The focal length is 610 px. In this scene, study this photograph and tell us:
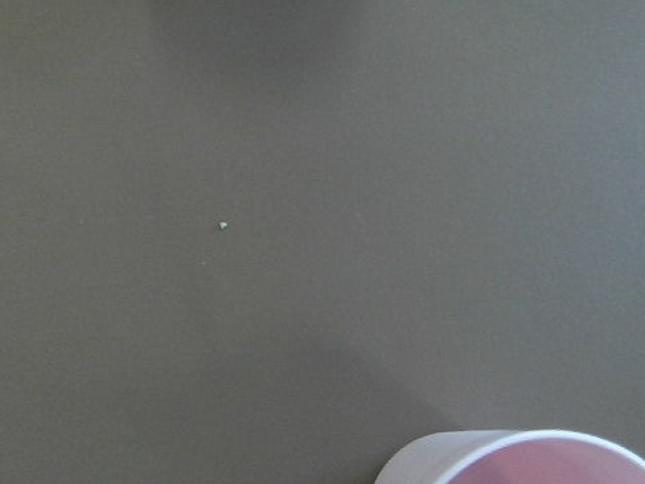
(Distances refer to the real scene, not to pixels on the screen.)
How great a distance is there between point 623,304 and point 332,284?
112mm

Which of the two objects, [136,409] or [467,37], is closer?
[136,409]

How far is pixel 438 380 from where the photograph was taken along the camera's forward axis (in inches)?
8.60

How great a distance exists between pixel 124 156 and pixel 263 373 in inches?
3.60

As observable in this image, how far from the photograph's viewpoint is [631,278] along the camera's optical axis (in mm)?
233

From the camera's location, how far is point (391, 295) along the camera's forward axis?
0.222 m

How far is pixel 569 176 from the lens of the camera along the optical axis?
23.8 centimetres

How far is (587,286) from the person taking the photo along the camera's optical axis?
0.230m

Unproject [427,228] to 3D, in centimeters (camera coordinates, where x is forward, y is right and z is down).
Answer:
(22.9, 3.9, -0.5)

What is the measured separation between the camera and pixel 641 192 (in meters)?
0.240

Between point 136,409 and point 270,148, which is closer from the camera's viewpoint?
point 136,409

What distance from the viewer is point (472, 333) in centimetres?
22.3

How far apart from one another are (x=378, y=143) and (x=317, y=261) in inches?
2.00

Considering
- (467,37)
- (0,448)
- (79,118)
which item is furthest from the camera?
(467,37)

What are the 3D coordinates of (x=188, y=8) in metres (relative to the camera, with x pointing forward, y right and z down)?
(0.235, -0.050, -0.088)

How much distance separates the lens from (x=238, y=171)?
8.88 inches

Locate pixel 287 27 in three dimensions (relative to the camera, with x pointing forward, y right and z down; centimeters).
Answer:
(23.8, -1.3, -8.2)

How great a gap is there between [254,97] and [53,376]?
12.0 centimetres

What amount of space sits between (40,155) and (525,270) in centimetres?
18.0

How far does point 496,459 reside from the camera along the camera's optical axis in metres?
0.210

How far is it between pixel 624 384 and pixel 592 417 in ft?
0.059

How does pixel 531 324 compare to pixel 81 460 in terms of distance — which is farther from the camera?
pixel 531 324

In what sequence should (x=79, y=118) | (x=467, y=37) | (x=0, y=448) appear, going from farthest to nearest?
(x=467, y=37)
(x=79, y=118)
(x=0, y=448)
